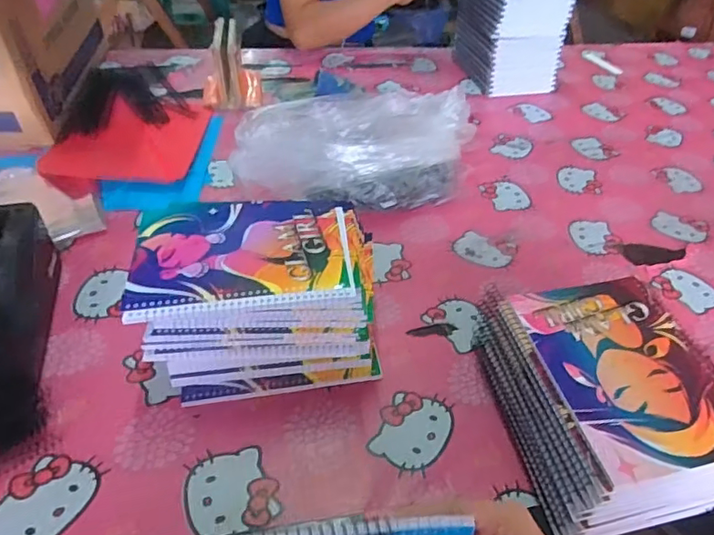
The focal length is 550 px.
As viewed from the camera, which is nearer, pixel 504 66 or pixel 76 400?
pixel 76 400

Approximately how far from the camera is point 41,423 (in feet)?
1.780

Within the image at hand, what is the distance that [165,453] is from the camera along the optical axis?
522mm

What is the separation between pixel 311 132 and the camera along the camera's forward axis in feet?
2.441

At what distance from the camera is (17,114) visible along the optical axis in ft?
2.874

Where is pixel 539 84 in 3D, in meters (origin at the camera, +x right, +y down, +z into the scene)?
(0.393, -0.393, 1.137)

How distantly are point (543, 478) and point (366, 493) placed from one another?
155 mm

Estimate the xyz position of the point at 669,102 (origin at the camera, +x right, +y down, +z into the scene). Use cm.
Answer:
(69.1, -36.5, 114.0)

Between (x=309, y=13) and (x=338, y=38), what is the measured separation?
8.2cm

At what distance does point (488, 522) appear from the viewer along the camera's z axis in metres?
0.326

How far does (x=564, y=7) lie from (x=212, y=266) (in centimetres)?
90.0

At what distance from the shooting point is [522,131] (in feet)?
3.319

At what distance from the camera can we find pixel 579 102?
1.121 m

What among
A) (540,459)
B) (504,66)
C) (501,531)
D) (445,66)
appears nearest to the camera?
(501,531)

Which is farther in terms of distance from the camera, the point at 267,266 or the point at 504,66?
the point at 504,66

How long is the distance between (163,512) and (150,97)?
0.809m

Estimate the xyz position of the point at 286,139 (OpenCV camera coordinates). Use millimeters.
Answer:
(-92, -173, 760)

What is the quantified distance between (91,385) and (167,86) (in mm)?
714

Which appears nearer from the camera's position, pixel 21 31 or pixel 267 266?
pixel 267 266

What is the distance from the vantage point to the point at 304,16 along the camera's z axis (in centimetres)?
121.0

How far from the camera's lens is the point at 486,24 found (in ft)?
3.508

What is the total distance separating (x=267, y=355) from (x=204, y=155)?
1.575 ft

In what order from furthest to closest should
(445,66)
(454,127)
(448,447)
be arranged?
(445,66) → (454,127) → (448,447)
